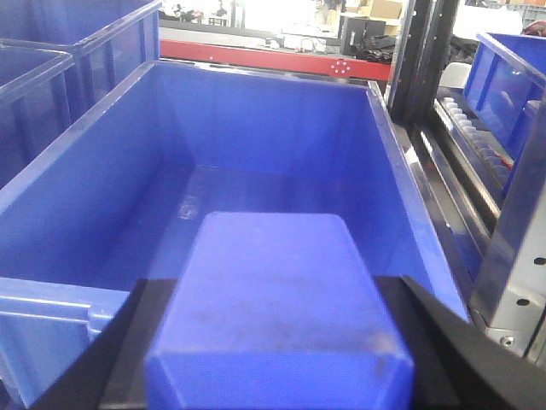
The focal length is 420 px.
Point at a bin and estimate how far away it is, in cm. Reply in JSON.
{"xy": [186, 143], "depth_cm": 70.1}
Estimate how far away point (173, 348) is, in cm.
6.4
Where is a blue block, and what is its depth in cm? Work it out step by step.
Position in the image: (277, 322)
Edge pixels: (166, 311), (386, 311)
Size in pixels = 386 - 166 = 220 px
True size ≈ 3.8 cm
Depth = focal length · true size / size in pixels = 420 · 3.8 / 220 = 7.3 cm
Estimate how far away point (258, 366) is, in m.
0.06
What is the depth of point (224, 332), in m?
0.07
